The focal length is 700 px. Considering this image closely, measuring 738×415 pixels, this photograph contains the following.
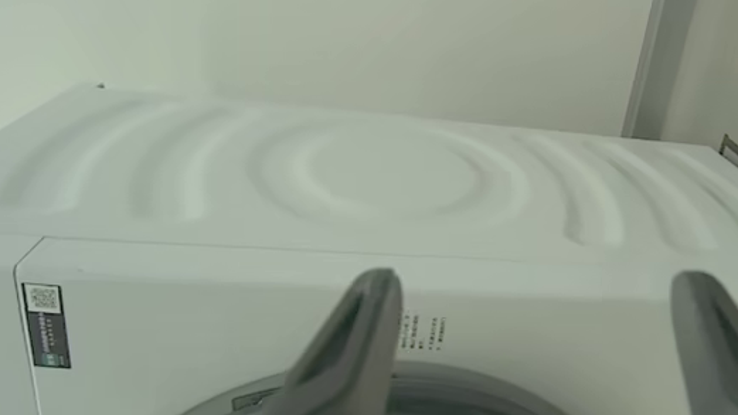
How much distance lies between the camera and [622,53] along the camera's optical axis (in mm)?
1018

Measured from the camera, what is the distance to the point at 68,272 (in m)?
0.473

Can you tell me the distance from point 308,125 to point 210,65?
267mm

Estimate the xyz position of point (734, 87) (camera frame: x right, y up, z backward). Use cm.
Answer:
(48.5, 16.6, -88.3)

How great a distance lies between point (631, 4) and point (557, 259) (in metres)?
0.610

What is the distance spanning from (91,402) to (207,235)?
0.137 meters

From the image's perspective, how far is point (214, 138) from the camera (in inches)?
29.34

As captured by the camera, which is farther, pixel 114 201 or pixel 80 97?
pixel 80 97

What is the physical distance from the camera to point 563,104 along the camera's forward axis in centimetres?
104.2

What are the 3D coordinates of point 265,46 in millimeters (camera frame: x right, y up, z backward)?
(-132, 214, -1016)

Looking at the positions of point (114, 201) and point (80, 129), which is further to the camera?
point (80, 129)

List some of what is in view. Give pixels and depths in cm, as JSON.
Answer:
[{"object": "machine", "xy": [397, 187], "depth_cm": 66.3}]

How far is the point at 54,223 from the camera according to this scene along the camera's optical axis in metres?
0.530

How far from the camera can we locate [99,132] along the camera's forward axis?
72.7 centimetres

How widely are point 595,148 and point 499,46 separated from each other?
0.767ft

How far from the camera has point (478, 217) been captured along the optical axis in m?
0.610

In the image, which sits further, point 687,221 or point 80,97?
point 80,97

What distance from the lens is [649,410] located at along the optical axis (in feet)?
1.698
